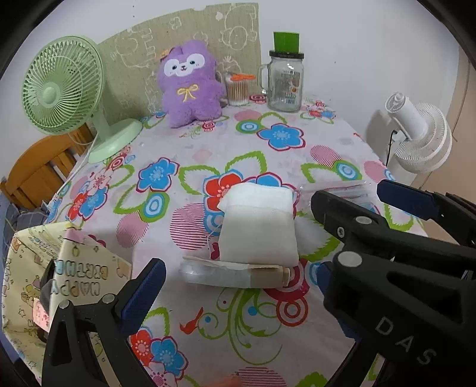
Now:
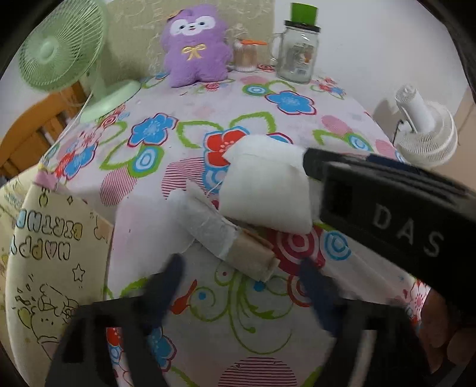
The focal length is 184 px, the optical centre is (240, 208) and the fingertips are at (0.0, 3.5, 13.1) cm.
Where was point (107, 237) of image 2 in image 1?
[127, 274]
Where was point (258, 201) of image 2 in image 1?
[248, 245]
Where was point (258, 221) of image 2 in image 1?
[251, 261]
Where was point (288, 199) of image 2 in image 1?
[277, 240]
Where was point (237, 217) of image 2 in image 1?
[233, 260]
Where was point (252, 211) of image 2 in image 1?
[245, 254]
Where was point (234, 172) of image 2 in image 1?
[228, 221]
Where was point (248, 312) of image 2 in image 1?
[244, 331]
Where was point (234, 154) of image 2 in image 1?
[227, 204]
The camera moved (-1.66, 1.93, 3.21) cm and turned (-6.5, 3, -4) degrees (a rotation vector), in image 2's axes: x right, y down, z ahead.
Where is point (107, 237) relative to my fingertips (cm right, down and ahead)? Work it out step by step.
In image 1: (127, 274)
Lens distortion: too large to triangulate
Depth by eye: about 13.0 cm
Right of the camera: about -11.8 cm
Down from the camera: about 2.6 cm
Offset = (right, down, depth) - fingertips = (-11.8, 2.6, 13.0) - (0.0, 3.5, 13.1) = (-11.8, -0.9, -0.1) cm
Between the fingers? no
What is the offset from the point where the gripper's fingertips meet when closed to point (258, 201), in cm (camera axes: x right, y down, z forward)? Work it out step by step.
In image 1: (248, 245)
Lens distortion: small
Corrected for the turn = (248, 245) rotated by (6.5, -3, 4) degrees = (236, 224)
Parallax in y = 224 - 201 = 23 px
Pixels from centre = 224 - 208 = 16 px
Depth = (focal length * move down - pixels from centre * move ahead) / parallax = (184 * 1.93 - 16 * 3.21) / 23 = (355.12 - 51.36) / 23 = 303.76 / 23 = 13.2 cm
Right of the camera = (x - centre x) * depth / focal length = (258 - 240) * 13.2 / 184 = 1.3 cm
Down from the camera = (y - centre y) * depth / focal length = (201 - 208) * 13.2 / 184 = -0.5 cm
Offset = (right, down, depth) - fingertips = (1.3, -0.5, 13.2) - (0.0, 3.5, 13.1) = (1.3, -4.0, 0.1) cm
Between the fingers? no
